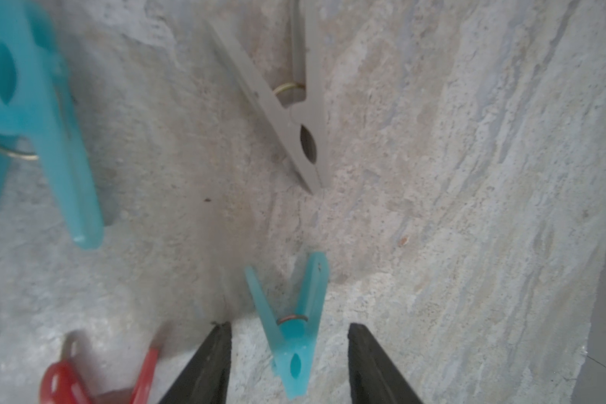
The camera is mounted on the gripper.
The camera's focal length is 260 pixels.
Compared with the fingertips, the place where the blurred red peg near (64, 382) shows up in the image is lower.
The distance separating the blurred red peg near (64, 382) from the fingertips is 7.4 cm.
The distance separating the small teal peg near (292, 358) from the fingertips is 1.1 cm.
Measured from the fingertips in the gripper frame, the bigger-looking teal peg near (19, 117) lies 6.0 cm to the left, 7.6 cm up and 0.5 cm back.
